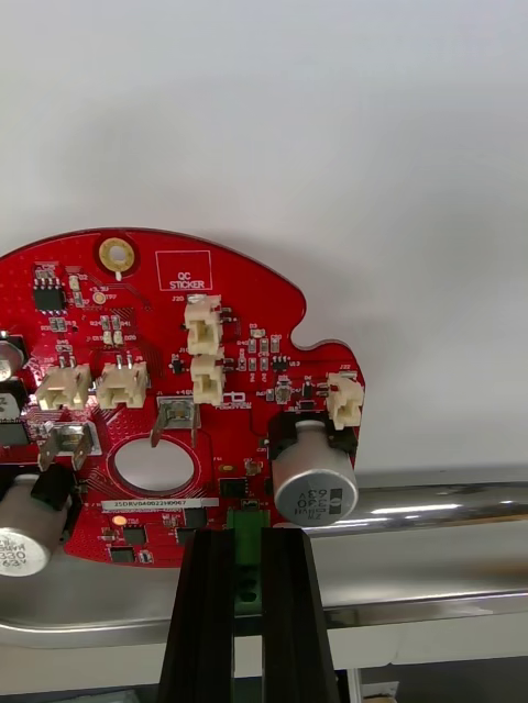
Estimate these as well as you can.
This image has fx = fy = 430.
Prompt: Distance, the metal tray located at (440, 506) to the round red circuit board located at (164, 375) (m)?
Response: My estimate is 0.106m.

Prompt: Say how far the point at (233, 44) is from the point at (371, 392). (Unit: m)
Response: 0.095m or so.

Prompt: Which is farther away in this picture, the round red circuit board located at (164, 375) or the metal tray located at (440, 506)?
Response: Farther: the metal tray

Prompt: Tell me how far into the scene the point at (54, 308) sits, measured from the camera. (Unit: m)
Response: Its depth is about 0.092m.

Prompt: What is the direct line distance between the point at (166, 62) and the point at (51, 349) (m)?
Response: About 0.066m.

